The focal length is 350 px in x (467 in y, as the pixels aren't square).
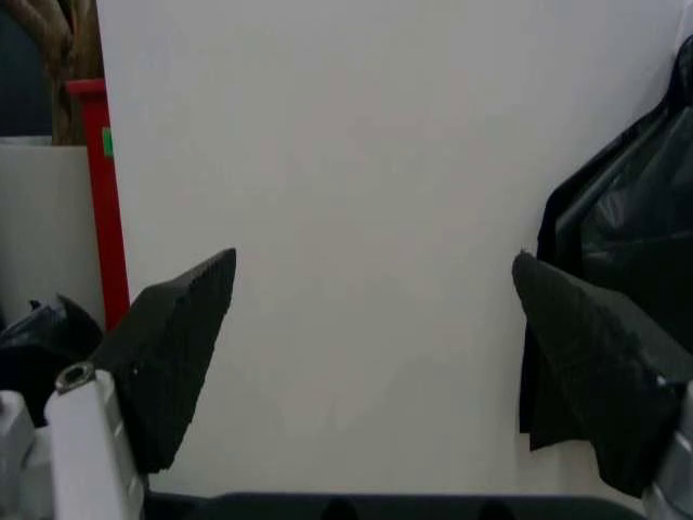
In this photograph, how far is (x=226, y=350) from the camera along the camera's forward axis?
1.791 feet

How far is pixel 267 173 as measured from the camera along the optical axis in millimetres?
488

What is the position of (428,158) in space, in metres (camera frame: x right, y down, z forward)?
(0.113, -0.104, 0.465)

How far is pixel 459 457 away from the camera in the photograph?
1.789 feet

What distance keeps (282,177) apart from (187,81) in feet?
0.517

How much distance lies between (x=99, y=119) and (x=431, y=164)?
58.9 centimetres

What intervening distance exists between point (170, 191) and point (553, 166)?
0.524 m

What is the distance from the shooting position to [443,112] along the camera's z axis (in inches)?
17.78

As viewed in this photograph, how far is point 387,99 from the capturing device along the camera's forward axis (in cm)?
45.4

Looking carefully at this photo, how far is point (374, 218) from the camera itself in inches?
19.15

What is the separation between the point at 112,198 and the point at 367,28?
50.6 centimetres

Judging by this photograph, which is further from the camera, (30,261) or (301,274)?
(30,261)

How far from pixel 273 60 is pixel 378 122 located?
0.150 m

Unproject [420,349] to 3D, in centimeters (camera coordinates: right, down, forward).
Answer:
(11.5, 9.4, 51.8)

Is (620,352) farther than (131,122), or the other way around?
(131,122)

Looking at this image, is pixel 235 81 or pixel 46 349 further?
pixel 46 349

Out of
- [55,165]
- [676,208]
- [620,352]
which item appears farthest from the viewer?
[55,165]

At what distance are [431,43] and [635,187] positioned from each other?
10.73 inches

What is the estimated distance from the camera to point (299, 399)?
55.1 centimetres

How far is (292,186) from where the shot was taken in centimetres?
48.8

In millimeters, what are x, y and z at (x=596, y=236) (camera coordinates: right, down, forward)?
(311, -25, 429)

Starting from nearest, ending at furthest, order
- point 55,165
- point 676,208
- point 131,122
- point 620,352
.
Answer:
point 620,352
point 676,208
point 131,122
point 55,165

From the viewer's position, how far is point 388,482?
56.5 cm
